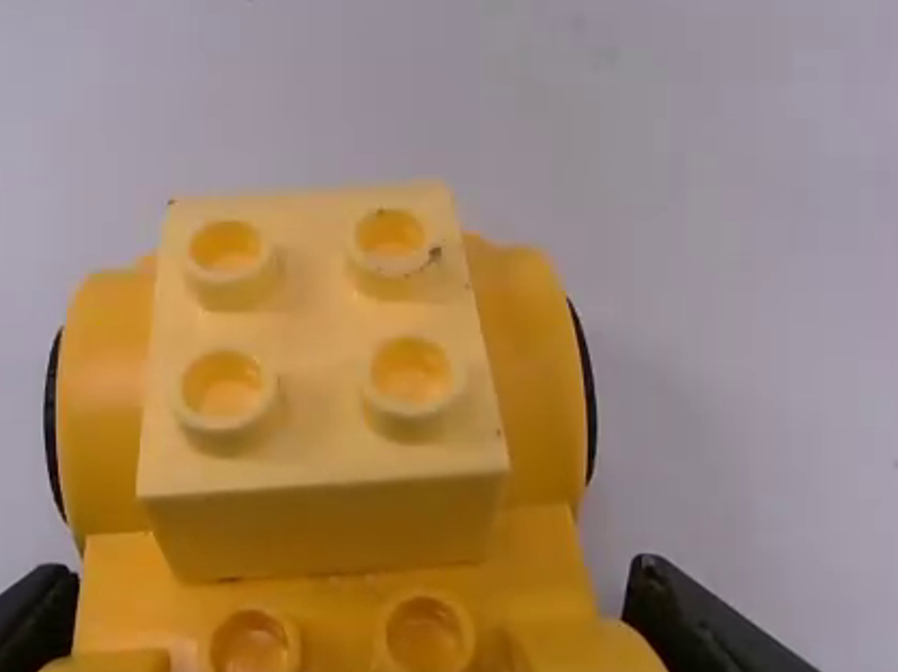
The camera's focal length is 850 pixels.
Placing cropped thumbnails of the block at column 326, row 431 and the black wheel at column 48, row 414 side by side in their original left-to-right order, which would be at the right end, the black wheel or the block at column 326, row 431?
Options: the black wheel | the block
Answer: the block
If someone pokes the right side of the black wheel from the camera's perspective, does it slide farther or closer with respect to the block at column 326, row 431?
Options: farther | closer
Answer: farther
